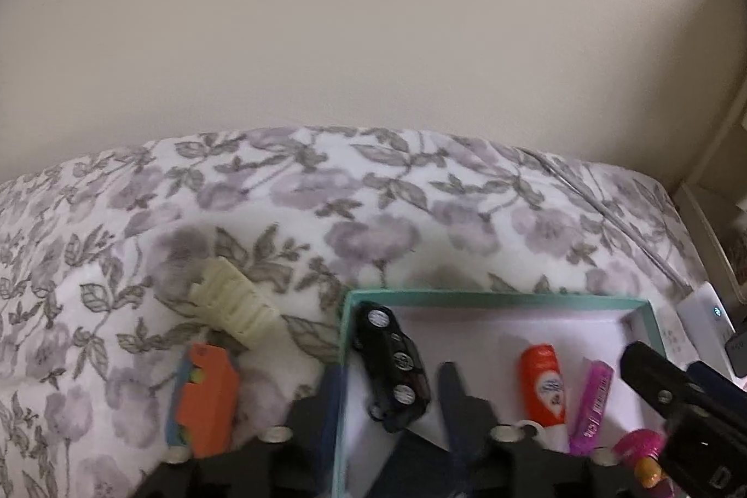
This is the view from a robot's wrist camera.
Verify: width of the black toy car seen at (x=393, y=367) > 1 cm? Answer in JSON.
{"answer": true}
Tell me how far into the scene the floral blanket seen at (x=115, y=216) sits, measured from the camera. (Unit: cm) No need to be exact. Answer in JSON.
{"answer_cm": 26}
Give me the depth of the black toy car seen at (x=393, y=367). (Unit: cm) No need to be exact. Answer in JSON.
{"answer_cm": 17}
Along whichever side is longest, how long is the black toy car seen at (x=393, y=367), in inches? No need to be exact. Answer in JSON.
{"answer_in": 3}
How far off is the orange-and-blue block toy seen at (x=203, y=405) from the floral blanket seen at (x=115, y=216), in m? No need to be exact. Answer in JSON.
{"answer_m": 0.24}
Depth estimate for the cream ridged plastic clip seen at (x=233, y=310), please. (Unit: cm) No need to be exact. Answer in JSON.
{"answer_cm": 18}
